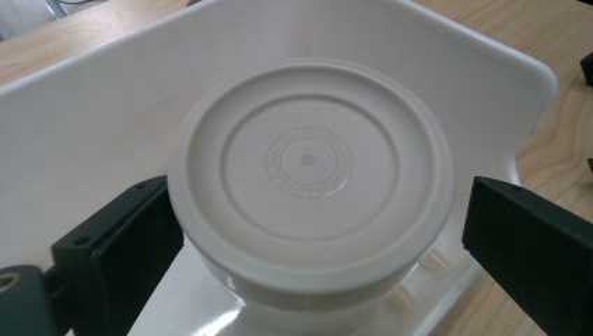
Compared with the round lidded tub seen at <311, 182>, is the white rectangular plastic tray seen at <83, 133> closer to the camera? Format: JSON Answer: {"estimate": false}
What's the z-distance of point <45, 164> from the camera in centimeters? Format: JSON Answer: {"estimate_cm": 12.2}
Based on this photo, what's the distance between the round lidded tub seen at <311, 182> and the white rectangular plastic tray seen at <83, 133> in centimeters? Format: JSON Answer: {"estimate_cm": 10.3}
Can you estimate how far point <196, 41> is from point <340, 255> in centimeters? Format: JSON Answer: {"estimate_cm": 11.4}
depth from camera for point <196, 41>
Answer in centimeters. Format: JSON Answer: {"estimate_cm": 13.4}
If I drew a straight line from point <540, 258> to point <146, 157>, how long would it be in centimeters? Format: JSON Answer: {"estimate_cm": 15.7}
